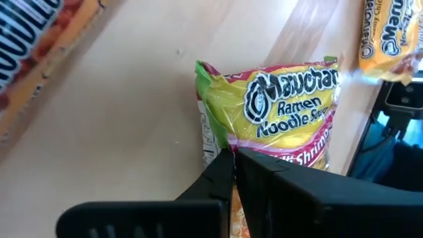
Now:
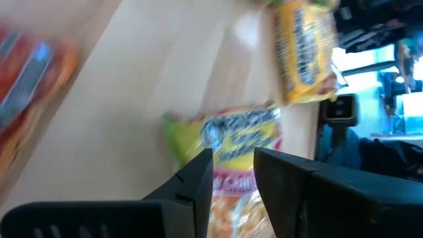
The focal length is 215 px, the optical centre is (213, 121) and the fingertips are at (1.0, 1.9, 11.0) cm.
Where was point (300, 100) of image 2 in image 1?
[370, 73]
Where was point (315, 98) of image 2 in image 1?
[386, 75]
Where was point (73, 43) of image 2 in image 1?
out of view
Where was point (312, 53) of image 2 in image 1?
[408, 18]
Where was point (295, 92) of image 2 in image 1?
[370, 60]
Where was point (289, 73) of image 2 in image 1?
[372, 35]
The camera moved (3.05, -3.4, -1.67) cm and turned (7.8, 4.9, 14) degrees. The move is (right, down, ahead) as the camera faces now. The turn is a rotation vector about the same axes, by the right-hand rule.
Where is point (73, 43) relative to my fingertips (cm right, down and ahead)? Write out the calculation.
In image 1: out of view, so can't triangulate
Depth ≈ 11.6 cm
Right of the camera ≈ -7.7 cm
Down from the camera ≈ -4.3 cm
From the fingertips = (right, down, depth) - fingertips = (-7.7, -4.3, 11.6) - (1.0, 1.9, 11.0) = (-8.7, -6.2, 0.6) cm
If I closed now, would that point be between the fingertips? no
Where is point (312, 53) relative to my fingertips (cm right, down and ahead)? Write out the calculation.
In image 1: (408, 18)
Lens distortion: small
With the camera's turn undone = (408, 18) rotated by (-7.8, -4.9, -14) degrees = (344, 21)
Disparity in x = 344 - 312 = 32 px
Pixels from centre = 344 - 213 = 131 px
Depth = (focal length * move right - pixels from centre * move ahead) / disparity = (215 * 3.05 - 131 * (-1.67)) / 32 = (655.75 - (-218.77)) / 32 = 874.52 / 32 = 27.3 cm
Right of the camera ≈ 12.8 cm
Down from the camera ≈ -8.8 cm
From the fingertips = (right, down, depth) - fingertips = (12.8, -8.8, 27.3) - (1.0, 1.9, 11.0) = (11.8, -10.7, 16.3) cm
If I closed now, would that point be between the fingertips? no
